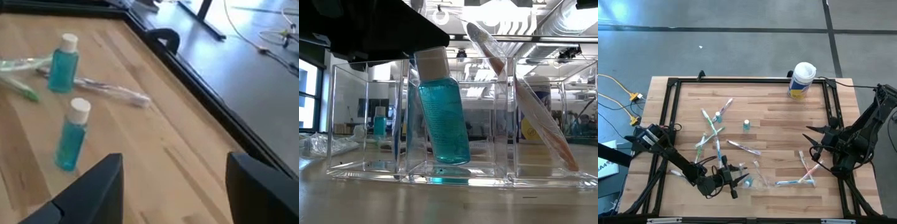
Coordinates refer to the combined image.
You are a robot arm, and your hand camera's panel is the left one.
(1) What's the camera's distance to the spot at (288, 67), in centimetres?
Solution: 338.7cm.
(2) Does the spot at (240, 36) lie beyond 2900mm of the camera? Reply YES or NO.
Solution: YES.
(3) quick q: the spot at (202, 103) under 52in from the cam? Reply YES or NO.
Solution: YES.
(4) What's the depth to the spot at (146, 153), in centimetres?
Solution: 51.1cm.
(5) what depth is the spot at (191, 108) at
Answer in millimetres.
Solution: 639mm.
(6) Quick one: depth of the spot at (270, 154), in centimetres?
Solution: 57.4cm.
